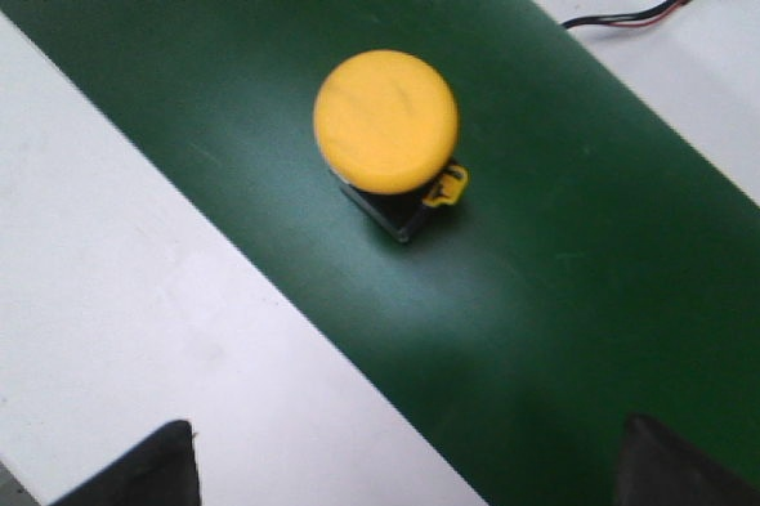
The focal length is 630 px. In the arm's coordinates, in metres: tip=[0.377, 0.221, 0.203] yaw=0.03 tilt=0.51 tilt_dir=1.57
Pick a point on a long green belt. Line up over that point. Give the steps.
Long green belt: at (602, 282)
Spot straight below the gripper: (417, 430)
Gap right in the picture ≈ 0.069 m
Gap up in the picture ≈ 0.052 m
Picture right, in the arm's axes = (cos(yaw), sin(yaw)) = (cos(0.03), sin(0.03)) = (1.000, 0.030)
Picture up, in the arm's axes = (-sin(yaw), cos(yaw)) = (-0.030, 1.000)
Move = gap right × picture right + gap up × picture up = 0.069 × (1.000, 0.030) + 0.052 × (-0.030, 1.000) = (0.067, 0.054) m
Target = tip + move = (0.377, 0.221) + (0.067, 0.054) = (0.444, 0.275) m
Distance to move = √(0.067² + 0.054²) = 0.086 m
Already lined up (within 0.02 m)? 0.086 ≥ 0.02, so no
